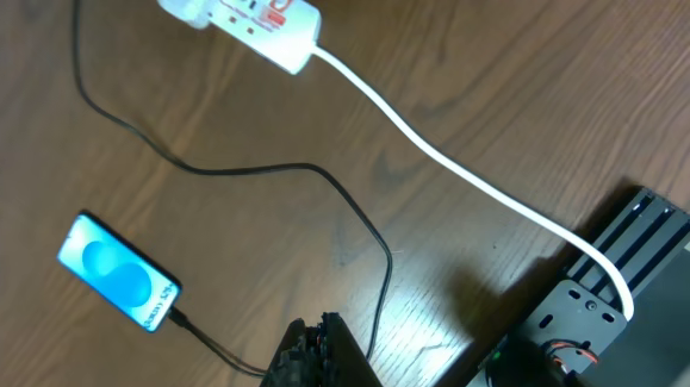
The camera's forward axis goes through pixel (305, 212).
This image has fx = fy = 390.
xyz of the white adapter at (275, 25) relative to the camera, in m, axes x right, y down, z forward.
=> (-0.029, -0.184, 0.378)
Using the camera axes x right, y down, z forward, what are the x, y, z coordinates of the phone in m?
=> (-0.249, 0.051, 0.463)
